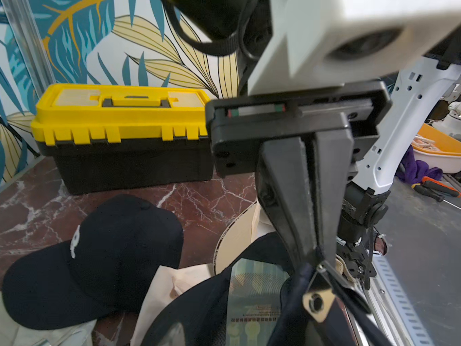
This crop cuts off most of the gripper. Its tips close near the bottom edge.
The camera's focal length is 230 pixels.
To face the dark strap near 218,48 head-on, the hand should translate 0.7 in to the left and 4.1 in up.
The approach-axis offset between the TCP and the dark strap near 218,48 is 4.5 in.
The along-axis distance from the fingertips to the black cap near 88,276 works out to 7.1 in.
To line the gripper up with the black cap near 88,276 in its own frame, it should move 8.6 in to the left and 5.8 in down.
